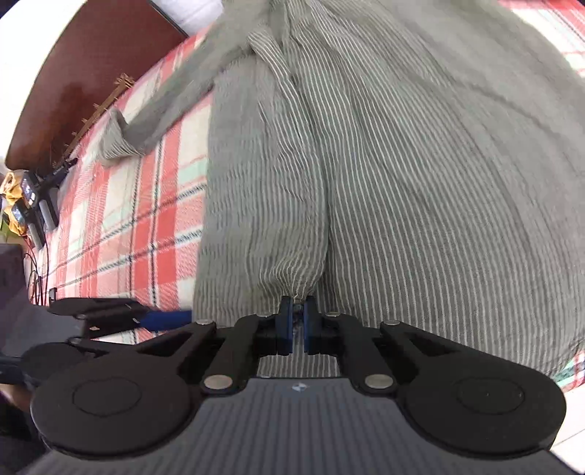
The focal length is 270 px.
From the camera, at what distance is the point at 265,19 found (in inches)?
10.61

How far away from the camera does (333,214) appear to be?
17.6cm

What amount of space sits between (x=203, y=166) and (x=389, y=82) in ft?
0.631

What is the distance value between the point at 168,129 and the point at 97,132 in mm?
390

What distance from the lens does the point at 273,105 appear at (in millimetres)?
220

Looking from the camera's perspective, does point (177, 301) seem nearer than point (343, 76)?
No

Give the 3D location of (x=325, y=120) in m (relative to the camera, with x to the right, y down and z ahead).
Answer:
(0.023, -0.094, 0.196)

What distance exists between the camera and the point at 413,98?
0.562ft

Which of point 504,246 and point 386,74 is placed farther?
point 386,74

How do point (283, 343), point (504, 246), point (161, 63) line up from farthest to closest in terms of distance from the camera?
point (161, 63), point (504, 246), point (283, 343)

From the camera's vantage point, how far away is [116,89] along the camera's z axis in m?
0.465

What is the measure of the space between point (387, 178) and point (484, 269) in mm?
83

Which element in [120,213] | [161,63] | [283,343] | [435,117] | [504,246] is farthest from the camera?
[161,63]

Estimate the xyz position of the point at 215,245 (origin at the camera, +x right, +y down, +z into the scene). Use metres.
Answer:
(-0.064, 0.002, 0.213)

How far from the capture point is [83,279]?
0.383 meters

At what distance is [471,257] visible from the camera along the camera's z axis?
13.3 cm

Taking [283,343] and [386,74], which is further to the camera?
[386,74]

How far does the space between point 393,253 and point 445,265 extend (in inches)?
1.25

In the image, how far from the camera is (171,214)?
0.275 metres

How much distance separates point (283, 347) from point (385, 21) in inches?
11.44

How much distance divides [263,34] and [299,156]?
0.645ft

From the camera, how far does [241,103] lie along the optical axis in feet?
0.804

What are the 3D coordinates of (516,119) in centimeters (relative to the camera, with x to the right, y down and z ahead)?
(15.6, -8.7, 13.1)
